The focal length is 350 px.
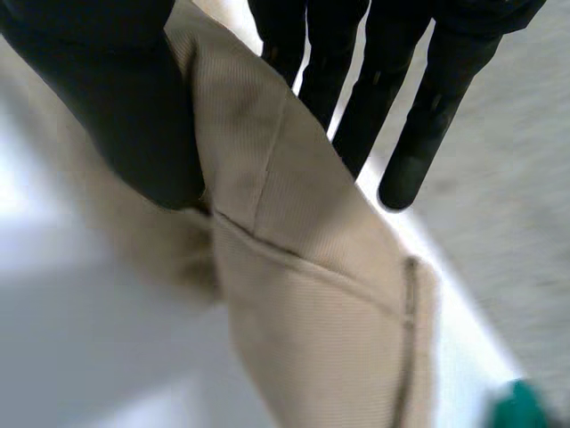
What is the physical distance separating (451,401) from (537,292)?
0.32 metres

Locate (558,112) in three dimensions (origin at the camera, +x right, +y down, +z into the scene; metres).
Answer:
(0.398, -0.141, 0.499)

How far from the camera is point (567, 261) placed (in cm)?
50.0

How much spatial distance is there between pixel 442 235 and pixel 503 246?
0.09m

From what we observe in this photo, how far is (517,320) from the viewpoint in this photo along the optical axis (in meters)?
0.54

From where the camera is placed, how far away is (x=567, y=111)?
1.618ft

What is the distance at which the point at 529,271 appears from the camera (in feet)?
1.73

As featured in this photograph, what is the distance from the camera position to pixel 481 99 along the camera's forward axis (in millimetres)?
554

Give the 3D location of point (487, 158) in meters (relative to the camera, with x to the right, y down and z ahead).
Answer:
(0.326, -0.084, 0.552)

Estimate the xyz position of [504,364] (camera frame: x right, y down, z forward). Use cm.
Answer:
(32.2, 22.1, 50.2)

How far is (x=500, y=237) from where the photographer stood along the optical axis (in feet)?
1.79

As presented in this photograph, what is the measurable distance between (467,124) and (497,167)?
84mm

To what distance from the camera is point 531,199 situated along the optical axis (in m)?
0.52

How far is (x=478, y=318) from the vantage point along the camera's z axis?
54.6cm

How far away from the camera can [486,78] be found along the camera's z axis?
0.55 metres

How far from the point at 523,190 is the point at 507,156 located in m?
0.06

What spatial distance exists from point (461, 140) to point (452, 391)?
1.306ft

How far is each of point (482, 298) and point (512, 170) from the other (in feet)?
0.68
